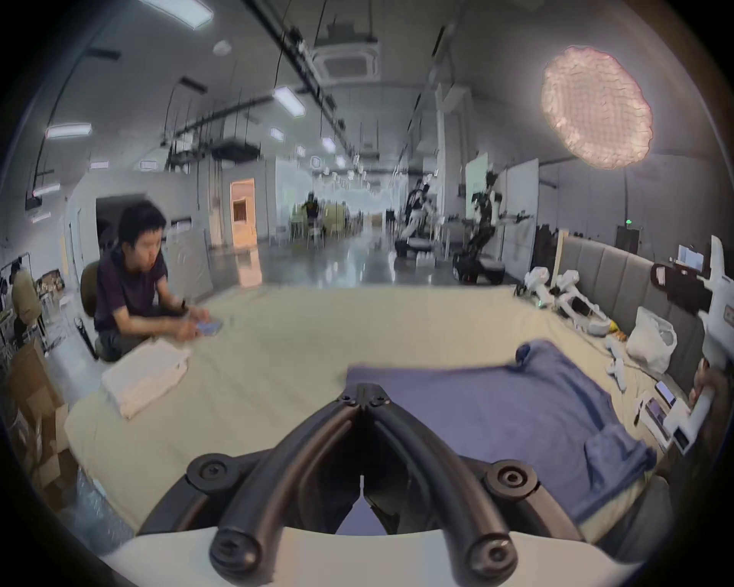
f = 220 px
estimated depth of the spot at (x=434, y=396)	40 cm
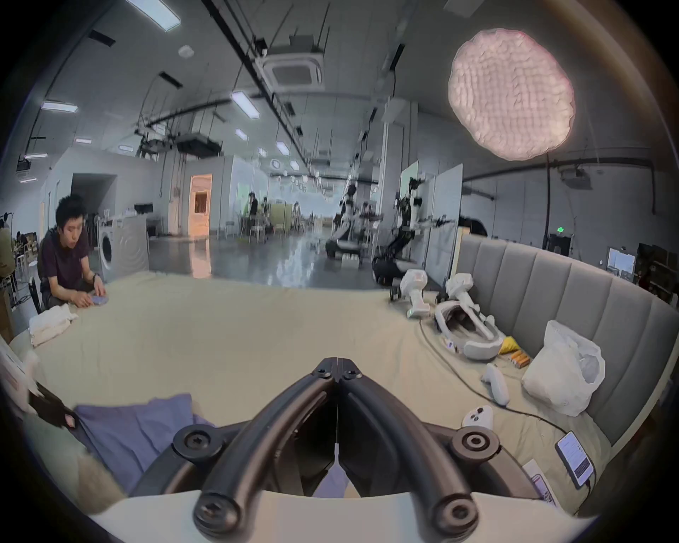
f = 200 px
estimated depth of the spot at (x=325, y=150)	682 cm
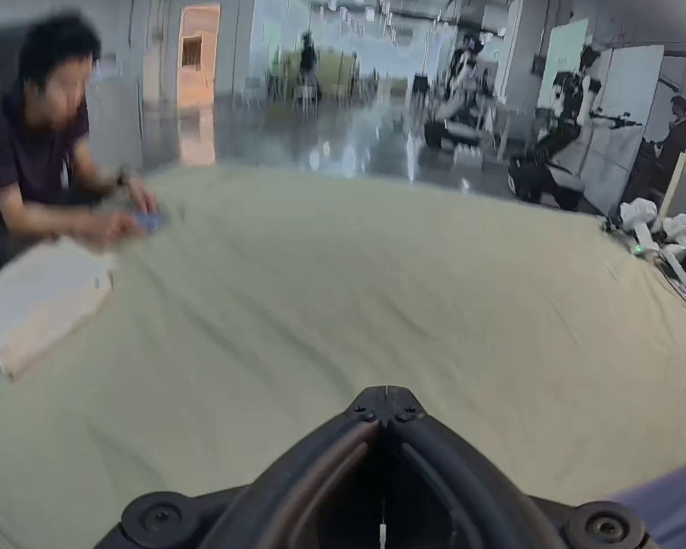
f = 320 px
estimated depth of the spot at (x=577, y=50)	235 cm
